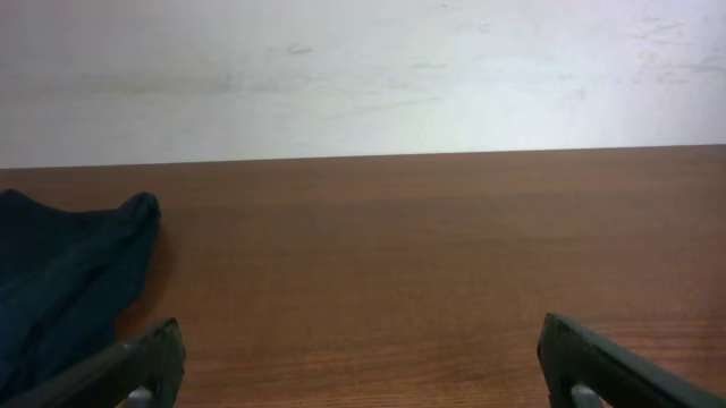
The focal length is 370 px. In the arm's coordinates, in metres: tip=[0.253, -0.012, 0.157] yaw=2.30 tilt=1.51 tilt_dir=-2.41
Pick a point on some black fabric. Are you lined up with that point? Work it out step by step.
Black fabric: pixel (74, 254)
Where the gripper would land if it went straight down: below the picture
Error right in the picture ~ -0.260 m
Error up in the picture ~ 0.194 m
Picture right, in the arm's axes = (cos(yaw), sin(yaw)) = (cos(2.30), sin(2.30)) = (-0.666, 0.746)
Picture up, in the arm's axes = (-sin(yaw), cos(yaw)) = (-0.746, -0.666)
Move = error right * picture right + error up * picture up = -0.260 * (-0.666, 0.746) + 0.194 * (-0.746, -0.666) = (0.028, -0.323) m
Goal = tip + move = (0.253, -0.012) + (0.028, -0.323) = (0.281, -0.335) m
Distance to move = sqrt(0.028**2 + (-0.323)**2) = 0.324 m
Lined up (within 0.02 m)? 0.324 >= 0.02, so no
